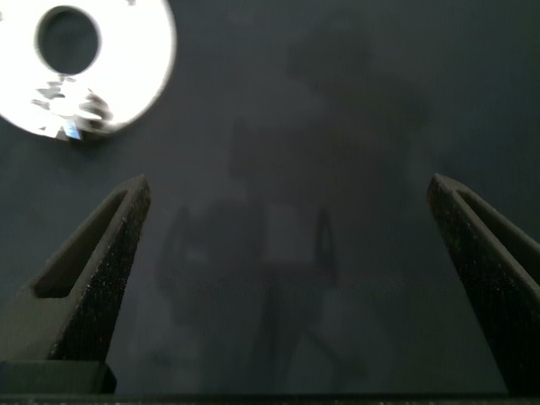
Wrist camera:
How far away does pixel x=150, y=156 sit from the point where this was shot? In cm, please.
The camera is 26.5 centimeters from pixel x=150, y=156.
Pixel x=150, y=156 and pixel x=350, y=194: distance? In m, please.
My estimate is 0.152 meters.
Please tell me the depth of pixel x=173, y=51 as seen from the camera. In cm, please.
I'd estimate 26.7 centimeters.
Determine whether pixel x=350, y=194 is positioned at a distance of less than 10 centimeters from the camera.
no
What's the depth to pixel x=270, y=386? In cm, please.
27.2 centimeters, roughly.
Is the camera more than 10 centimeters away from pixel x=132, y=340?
yes
